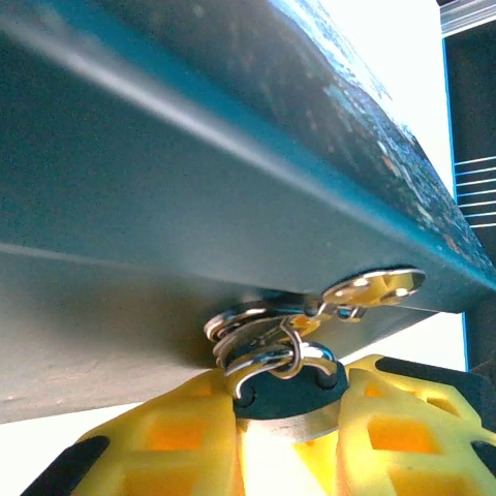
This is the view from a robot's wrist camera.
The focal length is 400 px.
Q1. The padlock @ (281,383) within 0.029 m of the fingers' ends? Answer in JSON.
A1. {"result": true}

